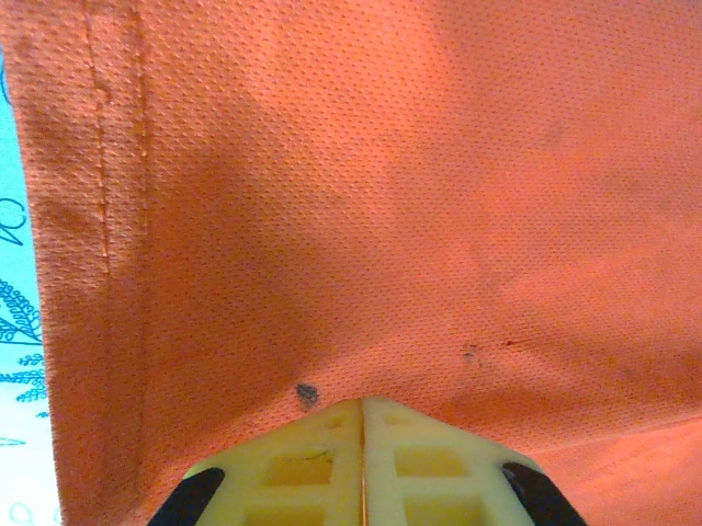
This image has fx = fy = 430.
sensor-to-spot at (372, 331) distance (centimeters) = 11.3
farther from lens, the spot at (326, 269) or the spot at (679, 140) = spot at (679, 140)
depth to the spot at (659, 507) (centimeters) = 19.0
Distance (the spot at (420, 283), the spot at (127, 479)) (centimeters) = 8.6
viewer distance to the spot at (420, 283) (centimeters) = 11.3
